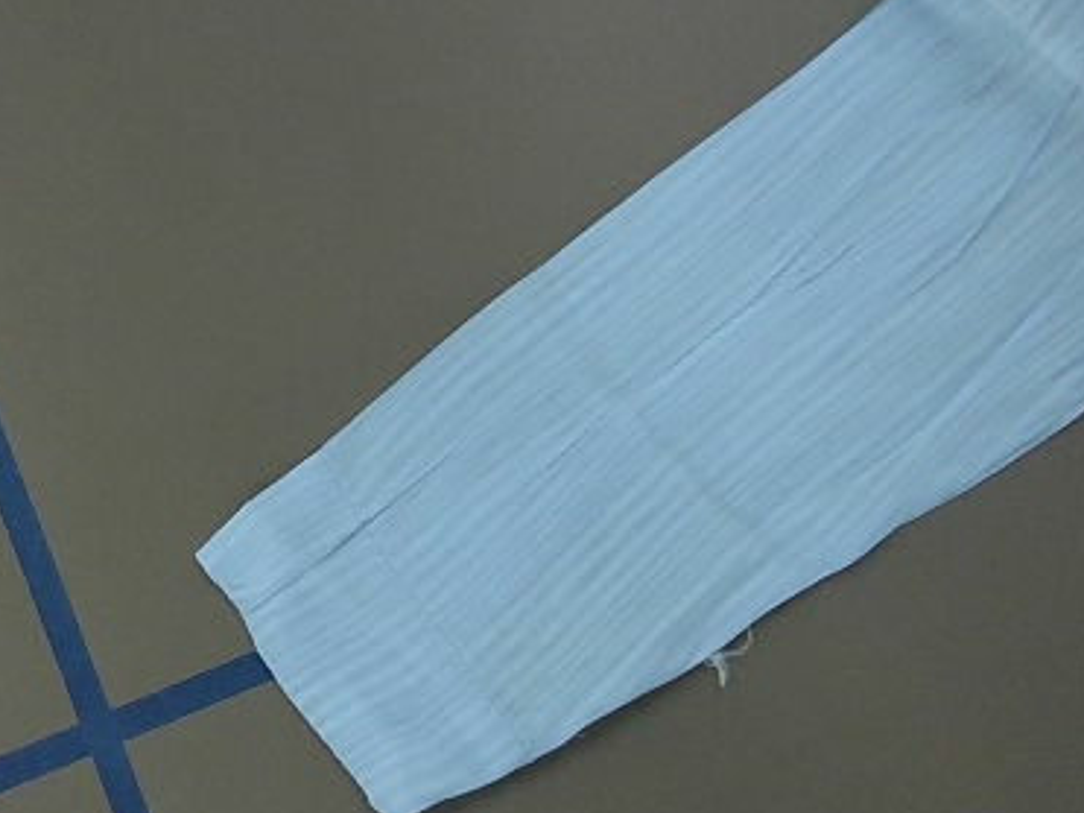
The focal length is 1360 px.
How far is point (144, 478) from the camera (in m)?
0.412
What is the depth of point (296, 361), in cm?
41.5
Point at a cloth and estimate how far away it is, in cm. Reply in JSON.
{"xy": [907, 267], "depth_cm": 41.2}
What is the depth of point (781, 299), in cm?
41.2
